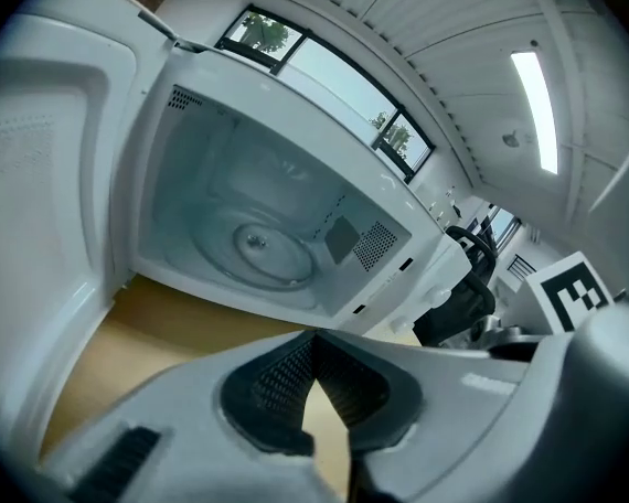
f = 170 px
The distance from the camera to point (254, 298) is 0.181 metres.
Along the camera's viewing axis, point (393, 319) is 0.226 metres out.
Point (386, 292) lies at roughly 0.230 metres from the camera.
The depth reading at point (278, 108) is 0.099 metres.
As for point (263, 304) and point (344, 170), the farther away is point (263, 304).
